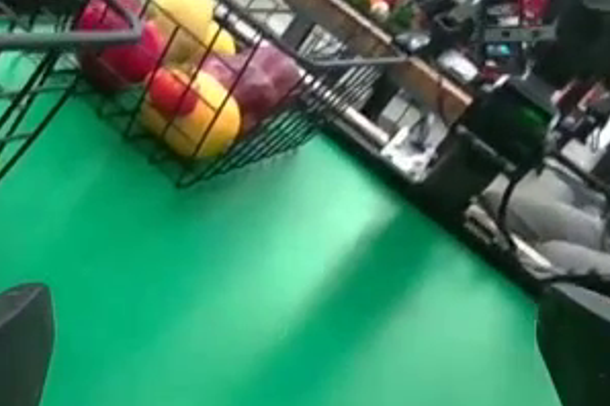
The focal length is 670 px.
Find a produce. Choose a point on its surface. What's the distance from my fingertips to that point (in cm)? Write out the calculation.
Where the fingertips would meet: at (305, 320), depth: about 11.0 cm
Produce: at (191, 115), depth: about 44.1 cm
Forward = object depth - fingertip depth = 44.1 - 11.0 = 33.1 cm
Right of the fingertips: about -4.5 cm
Down from the fingertips: about -7.7 cm
Distance = sqrt(forward^2 + right^2 + down^2) = sqrt(33.1^2 + (-4.5)^2 + (-7.7)^2) = 34.3 cm
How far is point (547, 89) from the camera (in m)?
0.632
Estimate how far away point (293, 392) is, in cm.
33.7
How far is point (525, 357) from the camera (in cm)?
54.0
